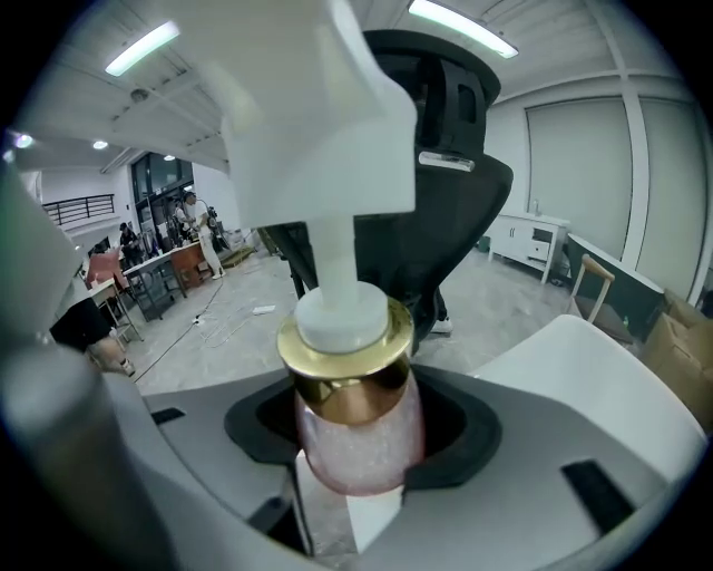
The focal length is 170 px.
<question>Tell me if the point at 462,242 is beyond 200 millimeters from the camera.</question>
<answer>yes</answer>
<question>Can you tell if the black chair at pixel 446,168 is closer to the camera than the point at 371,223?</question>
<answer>yes</answer>
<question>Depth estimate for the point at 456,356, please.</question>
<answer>91.0 centimeters</answer>
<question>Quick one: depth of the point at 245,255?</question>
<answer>377.8 centimeters</answer>
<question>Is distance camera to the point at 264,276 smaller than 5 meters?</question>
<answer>yes</answer>
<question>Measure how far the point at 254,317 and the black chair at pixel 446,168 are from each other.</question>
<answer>174.9 centimeters</answer>
